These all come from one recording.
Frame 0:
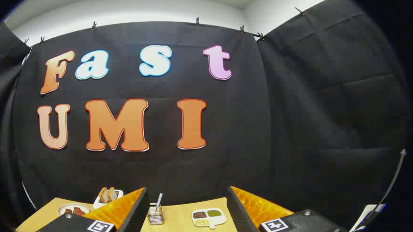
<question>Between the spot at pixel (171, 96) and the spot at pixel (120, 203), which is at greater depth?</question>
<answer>The more distant is the spot at pixel (171, 96).</answer>
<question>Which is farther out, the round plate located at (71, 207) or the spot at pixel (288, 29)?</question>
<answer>It's the spot at pixel (288, 29).</answer>
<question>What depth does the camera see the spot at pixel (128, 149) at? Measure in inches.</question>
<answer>It's 26.7 inches away.</answer>
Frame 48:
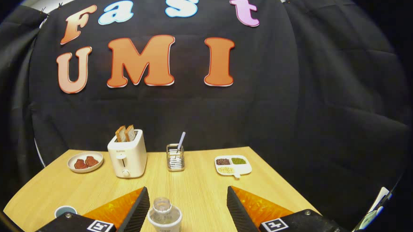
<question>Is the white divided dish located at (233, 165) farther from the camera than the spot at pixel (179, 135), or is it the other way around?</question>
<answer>The spot at pixel (179, 135) is more distant.</answer>
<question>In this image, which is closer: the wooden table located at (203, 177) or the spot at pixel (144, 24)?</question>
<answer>The wooden table located at (203, 177) is closer to the camera.</answer>
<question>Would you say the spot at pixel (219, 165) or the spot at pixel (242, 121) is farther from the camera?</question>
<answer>The spot at pixel (242, 121), by depth.</answer>
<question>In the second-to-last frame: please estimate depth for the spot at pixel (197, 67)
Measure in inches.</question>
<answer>Looks like 33.5 inches.</answer>
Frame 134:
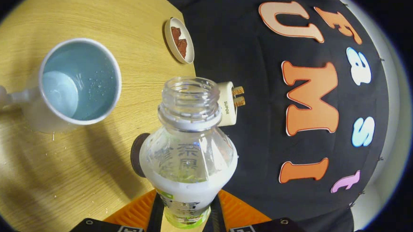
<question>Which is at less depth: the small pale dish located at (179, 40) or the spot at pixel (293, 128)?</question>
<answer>The small pale dish located at (179, 40), by the look of it.</answer>
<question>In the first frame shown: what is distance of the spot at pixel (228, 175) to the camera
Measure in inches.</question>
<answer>Roughly 31.7 inches.</answer>
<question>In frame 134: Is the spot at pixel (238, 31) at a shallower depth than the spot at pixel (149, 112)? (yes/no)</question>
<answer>No</answer>
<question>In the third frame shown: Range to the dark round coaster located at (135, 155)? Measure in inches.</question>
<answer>About 10.2 inches.</answer>
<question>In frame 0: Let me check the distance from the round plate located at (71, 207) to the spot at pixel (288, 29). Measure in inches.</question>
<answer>Close to 71.2 inches.</answer>
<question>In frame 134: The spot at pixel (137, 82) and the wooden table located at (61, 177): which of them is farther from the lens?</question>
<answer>Farther: the spot at pixel (137, 82)</answer>
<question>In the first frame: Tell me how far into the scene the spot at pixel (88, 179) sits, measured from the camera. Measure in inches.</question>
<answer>It's roughly 23.3 inches from the lens.</answer>
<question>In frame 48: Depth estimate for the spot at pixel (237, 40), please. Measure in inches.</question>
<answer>Around 28.2 inches.</answer>
